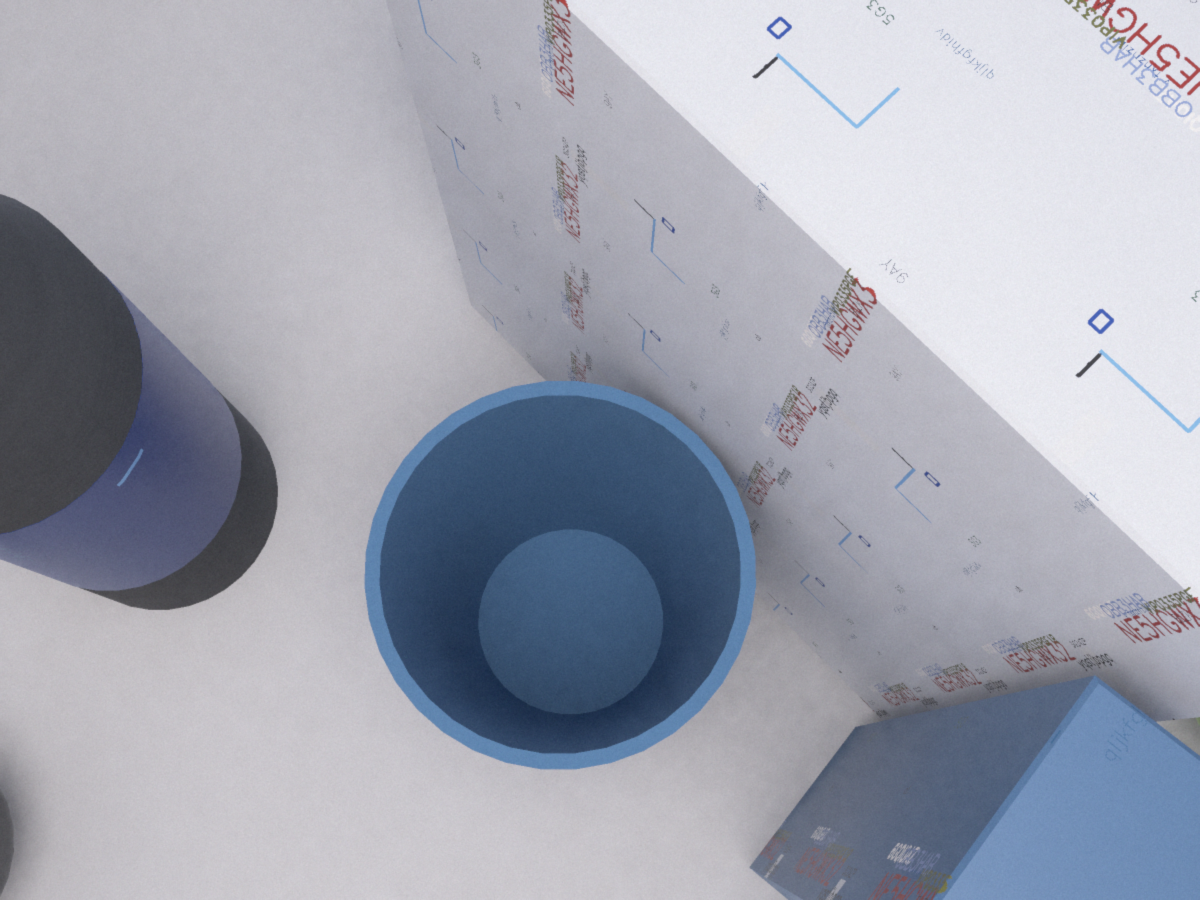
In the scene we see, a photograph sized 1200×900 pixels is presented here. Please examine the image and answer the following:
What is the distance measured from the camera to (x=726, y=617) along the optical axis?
0.286 m

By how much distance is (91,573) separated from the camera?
311mm

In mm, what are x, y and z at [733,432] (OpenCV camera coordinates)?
(25, -3, 269)

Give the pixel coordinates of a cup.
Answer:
(560, 575)

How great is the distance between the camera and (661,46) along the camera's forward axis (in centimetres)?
17.6

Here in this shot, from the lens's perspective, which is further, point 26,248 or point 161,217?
point 161,217

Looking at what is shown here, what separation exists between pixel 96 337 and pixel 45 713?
0.161 meters

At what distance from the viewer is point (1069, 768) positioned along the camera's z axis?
0.603 ft

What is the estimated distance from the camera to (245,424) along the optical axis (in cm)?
36.2

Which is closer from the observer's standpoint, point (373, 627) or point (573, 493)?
point (373, 627)

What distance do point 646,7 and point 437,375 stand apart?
0.720 feet

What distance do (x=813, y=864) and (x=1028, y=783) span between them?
10.2cm

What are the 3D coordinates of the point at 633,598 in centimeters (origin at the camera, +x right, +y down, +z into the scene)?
(0.9, 3.9, 37.0)

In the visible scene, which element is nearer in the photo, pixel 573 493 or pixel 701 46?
pixel 701 46

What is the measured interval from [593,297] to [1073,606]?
0.388 ft

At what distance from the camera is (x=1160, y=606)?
171mm

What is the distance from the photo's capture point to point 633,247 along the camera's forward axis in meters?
0.232

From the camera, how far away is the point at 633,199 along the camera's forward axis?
0.701 ft
